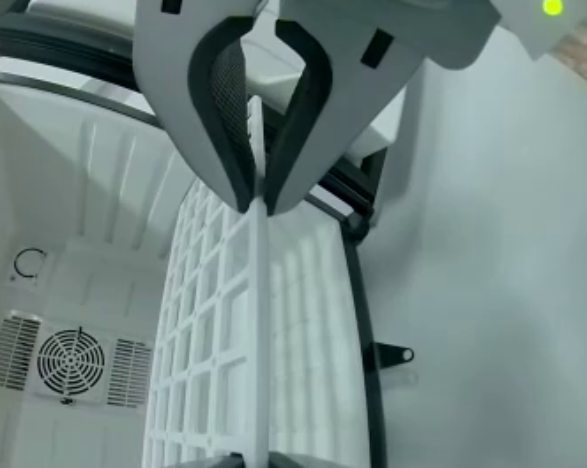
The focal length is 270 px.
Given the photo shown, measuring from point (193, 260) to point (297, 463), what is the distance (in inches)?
5.75

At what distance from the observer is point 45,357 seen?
0.671ft

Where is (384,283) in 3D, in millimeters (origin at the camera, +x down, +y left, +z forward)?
(58, -115, 330)

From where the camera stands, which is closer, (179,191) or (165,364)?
(165,364)

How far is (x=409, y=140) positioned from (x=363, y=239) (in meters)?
0.16

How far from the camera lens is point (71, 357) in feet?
0.73

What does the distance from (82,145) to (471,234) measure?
1.343 ft

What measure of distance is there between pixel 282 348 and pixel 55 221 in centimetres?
35.3

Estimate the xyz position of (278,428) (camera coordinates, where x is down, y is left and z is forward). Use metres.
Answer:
(0.231, 0.011, 0.263)

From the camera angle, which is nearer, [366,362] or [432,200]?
[366,362]

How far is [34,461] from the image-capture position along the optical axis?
13.0 cm

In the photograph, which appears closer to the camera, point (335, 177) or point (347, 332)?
point (347, 332)

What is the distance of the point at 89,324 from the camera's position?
263mm

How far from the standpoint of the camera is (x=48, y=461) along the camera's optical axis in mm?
140

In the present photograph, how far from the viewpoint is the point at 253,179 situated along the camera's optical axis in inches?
5.06

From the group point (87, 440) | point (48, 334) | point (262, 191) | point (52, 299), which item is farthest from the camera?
point (52, 299)

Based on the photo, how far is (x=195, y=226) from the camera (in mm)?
202

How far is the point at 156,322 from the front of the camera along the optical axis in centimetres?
32.4

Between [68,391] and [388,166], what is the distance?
0.52m

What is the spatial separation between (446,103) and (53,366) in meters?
0.62

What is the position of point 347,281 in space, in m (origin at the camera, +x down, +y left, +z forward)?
(0.054, -0.064, 0.310)

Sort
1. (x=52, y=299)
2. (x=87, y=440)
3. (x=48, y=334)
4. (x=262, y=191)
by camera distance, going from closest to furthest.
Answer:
(x=262, y=191) → (x=87, y=440) → (x=48, y=334) → (x=52, y=299)

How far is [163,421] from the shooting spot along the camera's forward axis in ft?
0.40
